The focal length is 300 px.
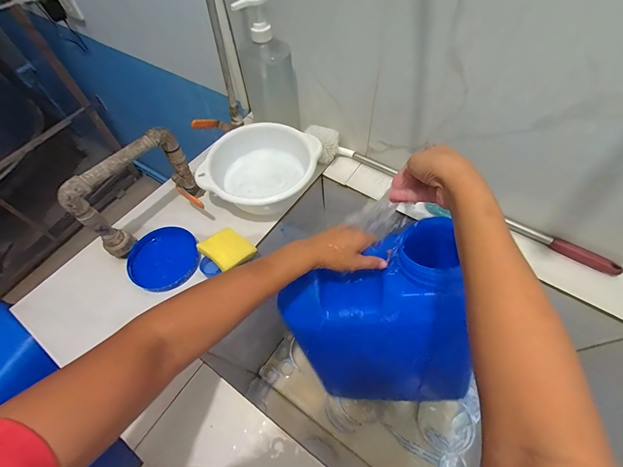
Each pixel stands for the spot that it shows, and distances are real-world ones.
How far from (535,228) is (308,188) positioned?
41.8 cm

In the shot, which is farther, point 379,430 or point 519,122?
point 379,430

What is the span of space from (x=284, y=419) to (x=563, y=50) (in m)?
0.865

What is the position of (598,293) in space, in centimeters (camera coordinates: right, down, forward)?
(45.4, 9.5, 47.4)

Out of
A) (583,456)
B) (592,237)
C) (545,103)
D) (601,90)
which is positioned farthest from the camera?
(592,237)

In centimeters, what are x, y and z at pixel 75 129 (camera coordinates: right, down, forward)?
(-110.1, -48.5, 139.4)

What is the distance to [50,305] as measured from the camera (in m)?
0.523

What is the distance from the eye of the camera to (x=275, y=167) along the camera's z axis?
622mm

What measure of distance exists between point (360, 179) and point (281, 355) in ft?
1.677

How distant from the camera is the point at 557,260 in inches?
19.90

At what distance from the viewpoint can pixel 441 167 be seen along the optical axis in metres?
0.309

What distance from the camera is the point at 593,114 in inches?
14.61

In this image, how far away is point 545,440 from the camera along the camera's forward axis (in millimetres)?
175

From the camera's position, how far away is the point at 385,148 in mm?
592

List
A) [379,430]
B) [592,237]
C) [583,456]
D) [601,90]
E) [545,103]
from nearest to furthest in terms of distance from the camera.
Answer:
[583,456], [601,90], [545,103], [592,237], [379,430]

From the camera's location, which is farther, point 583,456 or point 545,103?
point 545,103

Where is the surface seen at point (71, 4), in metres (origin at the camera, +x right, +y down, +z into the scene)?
(-0.756, -0.723, 0.944)

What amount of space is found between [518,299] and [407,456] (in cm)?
65.9

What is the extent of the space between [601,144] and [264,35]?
20.33 inches

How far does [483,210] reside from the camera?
26.1 cm

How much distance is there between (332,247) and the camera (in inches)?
16.44

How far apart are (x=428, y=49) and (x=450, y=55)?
0.032 metres

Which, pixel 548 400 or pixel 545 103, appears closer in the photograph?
pixel 548 400
